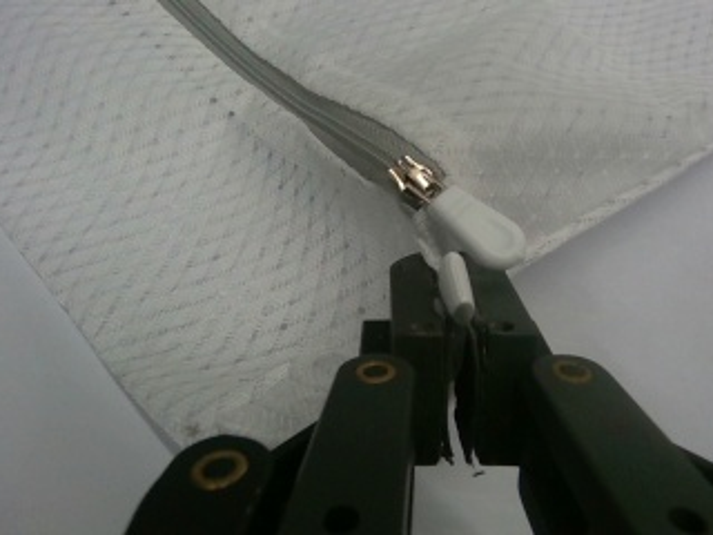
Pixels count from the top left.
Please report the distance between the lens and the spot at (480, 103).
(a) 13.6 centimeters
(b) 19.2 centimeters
(a)

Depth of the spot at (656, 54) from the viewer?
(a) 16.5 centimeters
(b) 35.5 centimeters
(a)

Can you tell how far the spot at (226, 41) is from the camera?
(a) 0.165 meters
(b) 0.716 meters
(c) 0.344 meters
(a)

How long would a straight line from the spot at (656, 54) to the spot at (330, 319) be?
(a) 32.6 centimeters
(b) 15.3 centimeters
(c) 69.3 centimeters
(b)

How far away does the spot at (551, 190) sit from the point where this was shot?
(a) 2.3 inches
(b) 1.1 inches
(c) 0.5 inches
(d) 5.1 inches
(d)

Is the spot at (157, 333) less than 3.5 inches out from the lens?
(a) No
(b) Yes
(a)

